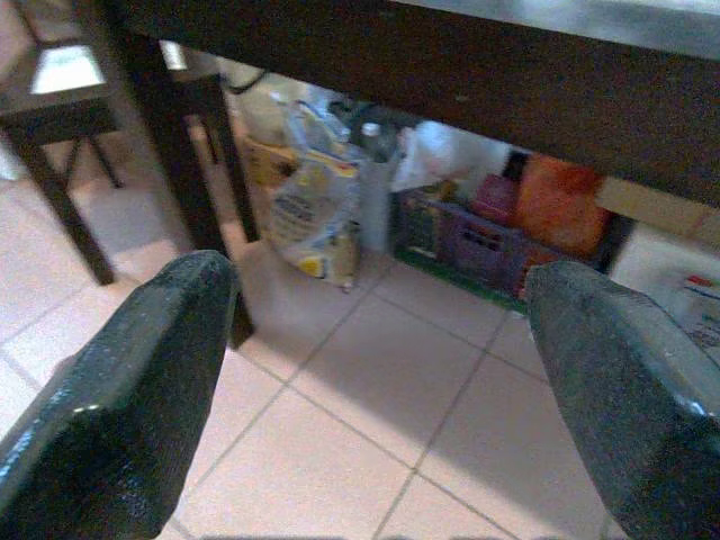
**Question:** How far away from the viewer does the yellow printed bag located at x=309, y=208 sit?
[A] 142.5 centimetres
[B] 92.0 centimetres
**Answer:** B

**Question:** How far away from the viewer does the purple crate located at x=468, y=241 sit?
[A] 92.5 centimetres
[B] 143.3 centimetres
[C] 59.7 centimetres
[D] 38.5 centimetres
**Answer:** A

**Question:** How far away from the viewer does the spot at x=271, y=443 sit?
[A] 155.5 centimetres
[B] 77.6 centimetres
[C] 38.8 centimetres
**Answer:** B

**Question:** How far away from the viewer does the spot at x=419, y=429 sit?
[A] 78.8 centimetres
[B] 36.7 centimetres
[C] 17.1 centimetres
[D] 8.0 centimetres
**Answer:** A

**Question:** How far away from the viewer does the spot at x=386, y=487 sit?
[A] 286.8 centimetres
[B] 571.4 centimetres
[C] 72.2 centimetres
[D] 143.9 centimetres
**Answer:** C

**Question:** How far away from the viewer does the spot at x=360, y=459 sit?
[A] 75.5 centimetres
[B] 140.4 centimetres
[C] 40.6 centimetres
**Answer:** A

